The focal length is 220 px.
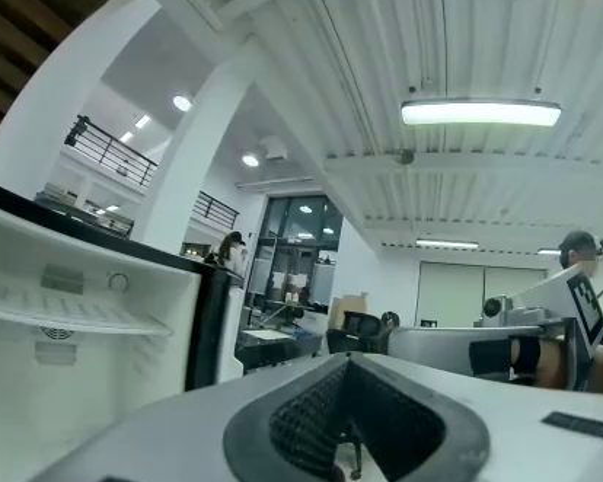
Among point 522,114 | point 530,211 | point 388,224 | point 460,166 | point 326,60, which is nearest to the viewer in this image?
point 522,114

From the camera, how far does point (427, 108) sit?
1291 millimetres

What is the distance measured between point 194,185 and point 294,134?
4.190 ft

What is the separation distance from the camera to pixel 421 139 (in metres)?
1.988

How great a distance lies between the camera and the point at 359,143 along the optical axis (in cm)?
238.1

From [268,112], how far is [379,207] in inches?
103.28

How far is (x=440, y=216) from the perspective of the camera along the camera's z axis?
11.322 feet

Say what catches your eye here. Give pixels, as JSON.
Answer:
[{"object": "shelf", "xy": [61, 310]}]

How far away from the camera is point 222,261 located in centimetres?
280.9

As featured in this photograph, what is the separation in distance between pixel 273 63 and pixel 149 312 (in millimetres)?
2069

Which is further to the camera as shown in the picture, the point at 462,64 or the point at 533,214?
the point at 533,214

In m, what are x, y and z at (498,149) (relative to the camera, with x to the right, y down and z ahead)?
(2.054, -1.027, 1.665)

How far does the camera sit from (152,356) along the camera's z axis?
0.403 metres

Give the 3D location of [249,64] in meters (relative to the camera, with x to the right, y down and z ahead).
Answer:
(-0.452, -1.368, 1.471)

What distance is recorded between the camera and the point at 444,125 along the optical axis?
1719mm

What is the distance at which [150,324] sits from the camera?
414mm

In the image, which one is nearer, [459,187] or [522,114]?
[522,114]

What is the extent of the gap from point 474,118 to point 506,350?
1.856 meters
